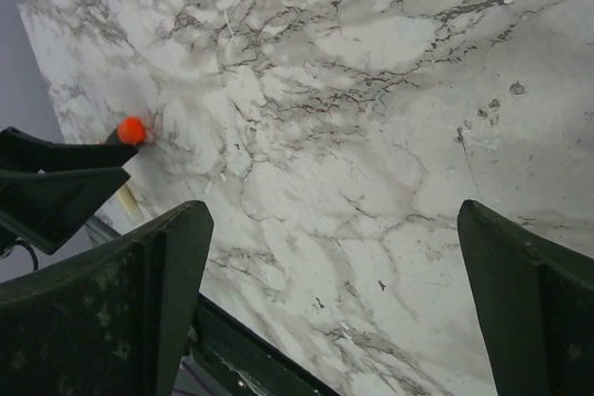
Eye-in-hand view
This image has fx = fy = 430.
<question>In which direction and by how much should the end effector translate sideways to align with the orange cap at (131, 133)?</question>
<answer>0.220 m left</answer>
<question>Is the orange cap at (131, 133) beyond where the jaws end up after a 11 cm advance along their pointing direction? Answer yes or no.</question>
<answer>yes</answer>
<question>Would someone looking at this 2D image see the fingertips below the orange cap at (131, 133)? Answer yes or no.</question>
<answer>yes</answer>
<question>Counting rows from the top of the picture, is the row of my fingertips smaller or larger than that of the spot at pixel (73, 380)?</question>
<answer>smaller</answer>
